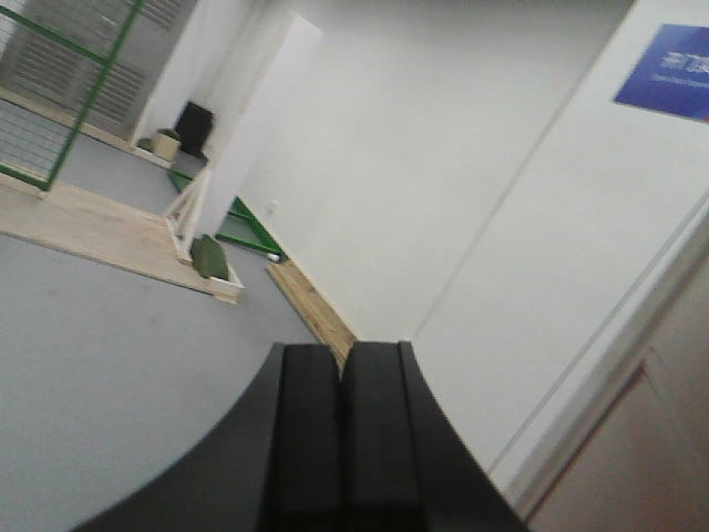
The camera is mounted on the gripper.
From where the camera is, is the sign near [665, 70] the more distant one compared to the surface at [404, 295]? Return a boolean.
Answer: false
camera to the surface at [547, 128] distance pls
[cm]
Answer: 242.6 cm
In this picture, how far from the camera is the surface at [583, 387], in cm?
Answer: 175.1 cm
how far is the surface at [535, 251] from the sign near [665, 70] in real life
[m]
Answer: 0.750 m
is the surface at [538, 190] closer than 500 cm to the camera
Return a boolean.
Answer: true
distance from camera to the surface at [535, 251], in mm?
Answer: 2082 mm
